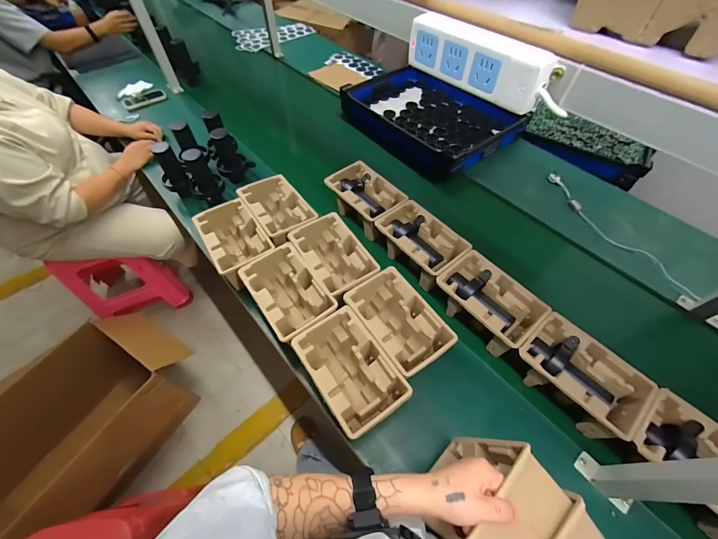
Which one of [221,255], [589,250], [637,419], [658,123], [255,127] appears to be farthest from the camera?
[255,127]

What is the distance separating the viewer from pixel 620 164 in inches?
44.16

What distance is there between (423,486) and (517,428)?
0.397m

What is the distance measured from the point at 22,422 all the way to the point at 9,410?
0.252ft

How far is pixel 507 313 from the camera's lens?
708 mm

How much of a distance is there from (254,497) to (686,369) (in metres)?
1.140

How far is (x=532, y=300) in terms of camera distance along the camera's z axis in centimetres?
71.2

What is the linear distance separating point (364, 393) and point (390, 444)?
114 mm

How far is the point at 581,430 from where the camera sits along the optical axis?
0.632 meters

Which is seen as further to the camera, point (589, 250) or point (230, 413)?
point (230, 413)

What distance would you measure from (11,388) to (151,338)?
408 mm

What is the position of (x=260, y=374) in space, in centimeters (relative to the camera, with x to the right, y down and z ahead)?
(-45.6, 48.5, 143.9)

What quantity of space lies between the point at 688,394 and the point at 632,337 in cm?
18.5

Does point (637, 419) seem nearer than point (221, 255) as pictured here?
Yes

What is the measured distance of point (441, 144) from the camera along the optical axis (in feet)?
3.765

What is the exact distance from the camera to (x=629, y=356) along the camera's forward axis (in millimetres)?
969

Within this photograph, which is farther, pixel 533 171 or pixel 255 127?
pixel 255 127

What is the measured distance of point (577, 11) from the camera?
29.2 centimetres

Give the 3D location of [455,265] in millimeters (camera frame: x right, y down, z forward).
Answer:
(233, -10, 752)

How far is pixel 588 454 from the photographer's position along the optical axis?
0.616 metres

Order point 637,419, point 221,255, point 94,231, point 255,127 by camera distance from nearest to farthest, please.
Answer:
point 637,419
point 221,255
point 94,231
point 255,127

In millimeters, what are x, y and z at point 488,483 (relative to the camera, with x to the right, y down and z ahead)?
(149, 247, 360)

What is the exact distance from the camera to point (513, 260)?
111.8cm
